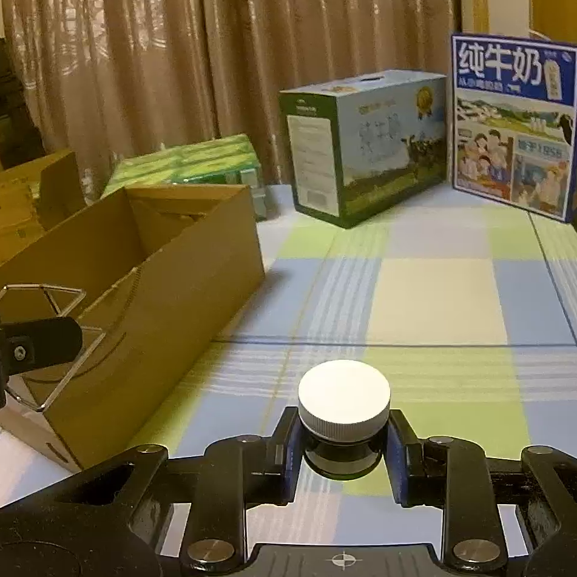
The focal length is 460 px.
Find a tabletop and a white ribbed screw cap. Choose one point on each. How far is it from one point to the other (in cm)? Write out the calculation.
Tabletop: at (435, 310), depth: about 49.4 cm
White ribbed screw cap: at (344, 408), depth: about 12.6 cm
Offset in the image plane: about 10.5 cm
Depth offset = 49.4 - 12.6 = 36.8 cm
Straight-line distance = sqrt(offset in the image plane^2 + depth offset^2) = sqrt(10.5^2 + 36.8^2) = 38.3 cm
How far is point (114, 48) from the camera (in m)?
1.400
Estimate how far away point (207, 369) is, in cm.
44.5
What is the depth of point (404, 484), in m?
0.097
